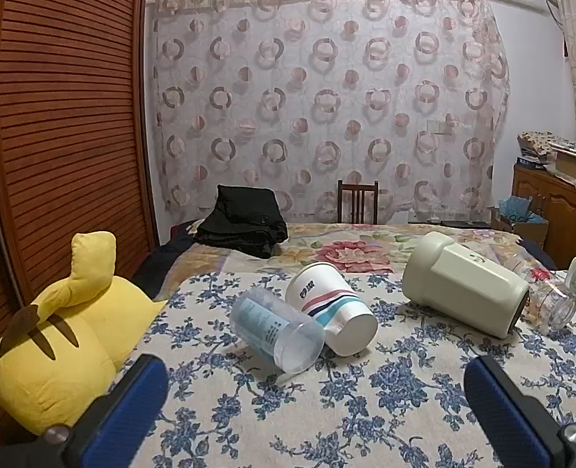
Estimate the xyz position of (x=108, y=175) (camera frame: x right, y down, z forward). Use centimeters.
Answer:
(-58.3, -19.6, 102.6)

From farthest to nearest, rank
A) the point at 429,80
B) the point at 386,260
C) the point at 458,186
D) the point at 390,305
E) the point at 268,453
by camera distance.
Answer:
the point at 458,186 → the point at 429,80 → the point at 386,260 → the point at 390,305 → the point at 268,453

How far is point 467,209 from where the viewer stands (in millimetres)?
2108

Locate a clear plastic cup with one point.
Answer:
[275,330]

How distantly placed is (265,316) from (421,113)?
80.36 inches

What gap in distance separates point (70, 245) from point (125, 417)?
3.049 ft

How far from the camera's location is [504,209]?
71.62 inches

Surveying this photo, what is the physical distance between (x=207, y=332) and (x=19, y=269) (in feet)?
1.890

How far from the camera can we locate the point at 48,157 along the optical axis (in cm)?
72.9

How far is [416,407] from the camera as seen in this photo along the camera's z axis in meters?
0.256

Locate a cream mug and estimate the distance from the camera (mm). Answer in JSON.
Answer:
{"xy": [464, 292], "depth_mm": 336}

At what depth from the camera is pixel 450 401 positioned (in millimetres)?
256

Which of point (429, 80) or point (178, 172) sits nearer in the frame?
point (429, 80)

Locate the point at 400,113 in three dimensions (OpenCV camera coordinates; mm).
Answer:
(675, -750, 2008)

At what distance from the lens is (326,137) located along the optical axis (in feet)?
6.883

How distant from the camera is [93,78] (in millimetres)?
881

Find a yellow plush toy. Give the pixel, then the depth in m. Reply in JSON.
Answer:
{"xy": [63, 340], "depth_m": 0.503}

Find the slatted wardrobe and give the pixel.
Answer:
[6, 134]

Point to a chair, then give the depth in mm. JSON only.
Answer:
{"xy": [358, 201], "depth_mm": 2194}

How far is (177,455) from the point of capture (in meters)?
0.219

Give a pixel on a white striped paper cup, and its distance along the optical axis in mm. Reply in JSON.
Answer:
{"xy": [333, 316], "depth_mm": 325}

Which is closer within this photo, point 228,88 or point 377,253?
point 377,253

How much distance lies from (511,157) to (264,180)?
1.670m
